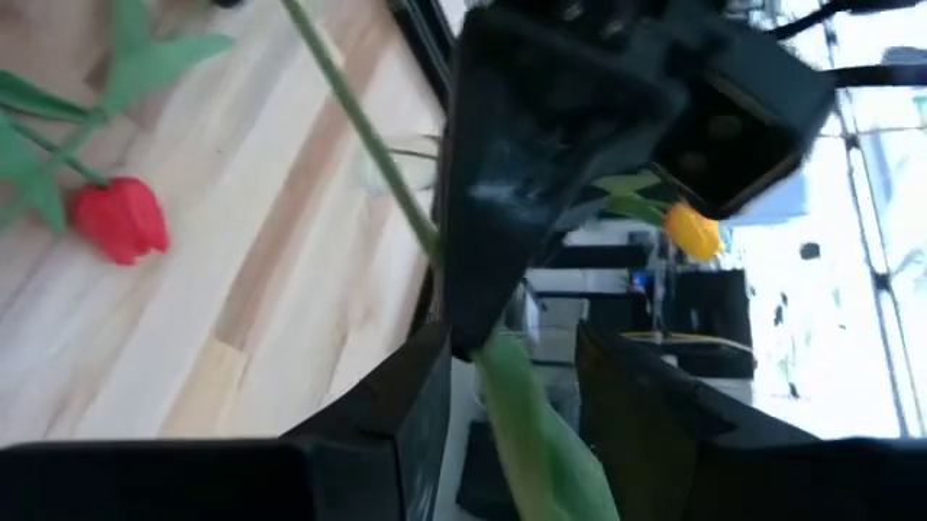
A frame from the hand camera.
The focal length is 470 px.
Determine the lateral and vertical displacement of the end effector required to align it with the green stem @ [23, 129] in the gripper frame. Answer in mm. left by 209 mm, up by 39 mm
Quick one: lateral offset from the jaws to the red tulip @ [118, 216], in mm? left by 184 mm
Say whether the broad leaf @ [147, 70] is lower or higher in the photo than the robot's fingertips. higher
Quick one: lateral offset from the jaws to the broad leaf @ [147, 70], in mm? left by 180 mm
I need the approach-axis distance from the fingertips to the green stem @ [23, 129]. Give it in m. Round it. 0.12 m
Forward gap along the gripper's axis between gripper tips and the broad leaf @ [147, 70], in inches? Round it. 7 in
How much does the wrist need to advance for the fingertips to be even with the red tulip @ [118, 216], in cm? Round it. 12 cm
